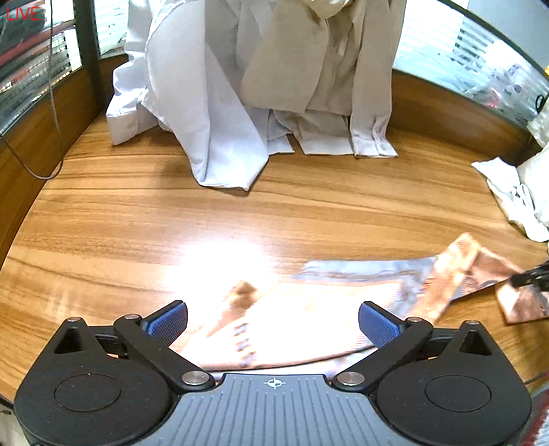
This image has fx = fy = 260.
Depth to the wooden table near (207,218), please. 32 cm
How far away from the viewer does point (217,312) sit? 24 cm
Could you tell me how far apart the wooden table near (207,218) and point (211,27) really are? 29 cm
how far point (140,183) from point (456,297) 45 cm
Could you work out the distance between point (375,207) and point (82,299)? 40 cm
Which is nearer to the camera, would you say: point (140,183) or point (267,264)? Point (267,264)
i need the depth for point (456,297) 27 cm
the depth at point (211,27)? 31 cm
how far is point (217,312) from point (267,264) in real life 8 cm
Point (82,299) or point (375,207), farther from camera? Point (375,207)
